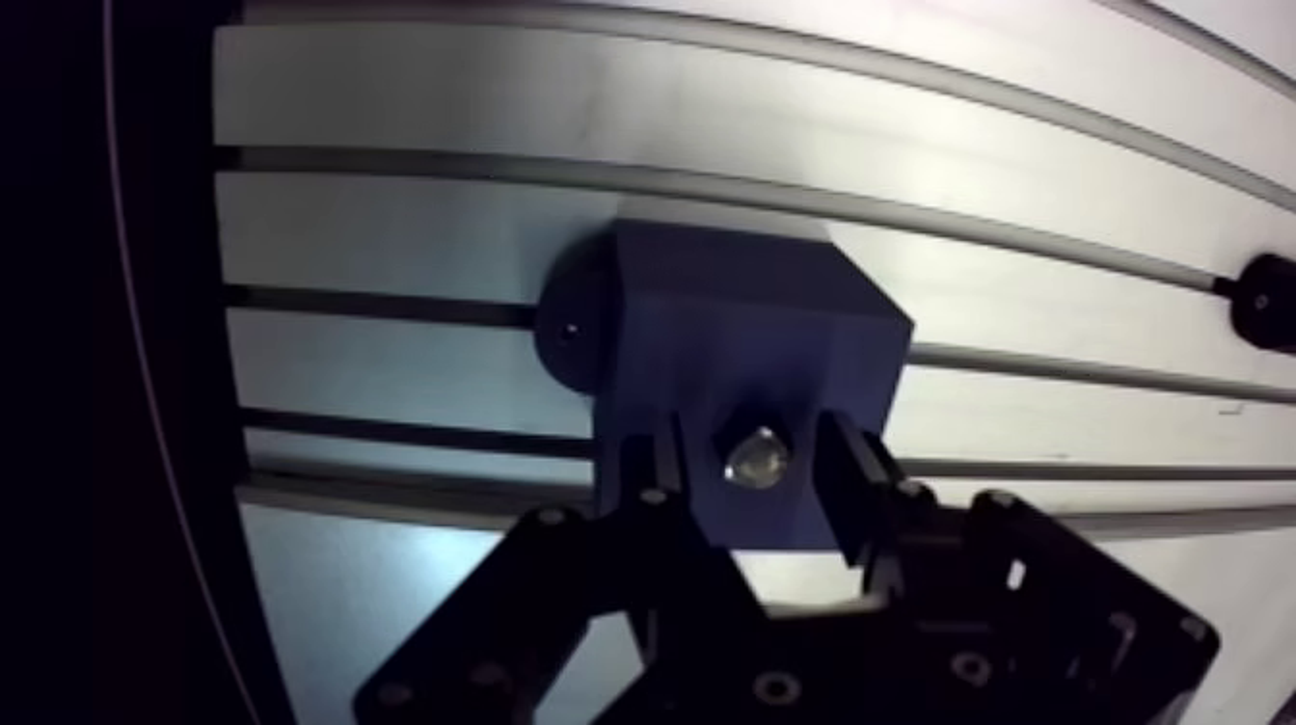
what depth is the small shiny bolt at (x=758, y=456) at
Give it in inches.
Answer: 7.1 inches or so.
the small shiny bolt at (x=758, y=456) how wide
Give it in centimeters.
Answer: About 1.5 centimeters.
